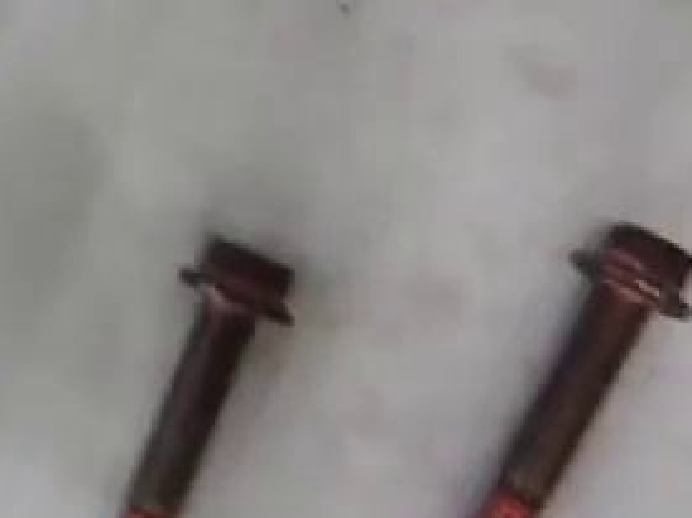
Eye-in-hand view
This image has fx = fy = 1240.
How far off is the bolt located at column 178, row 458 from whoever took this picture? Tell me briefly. Close to 20.6 centimeters.
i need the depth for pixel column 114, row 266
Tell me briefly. Around 21.7 centimeters.
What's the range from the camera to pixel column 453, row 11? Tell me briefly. Looks like 22.5 centimeters.
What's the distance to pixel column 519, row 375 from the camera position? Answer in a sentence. It's roughly 21.9 centimeters from the lens.
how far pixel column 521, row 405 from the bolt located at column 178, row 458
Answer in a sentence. The distance is about 6.0 centimeters.
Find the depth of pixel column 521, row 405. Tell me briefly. 21.8 centimeters, roughly.
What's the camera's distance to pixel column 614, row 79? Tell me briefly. Roughly 22.5 centimeters.
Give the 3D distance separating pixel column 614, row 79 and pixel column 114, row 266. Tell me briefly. Around 9.3 centimeters, point to point.
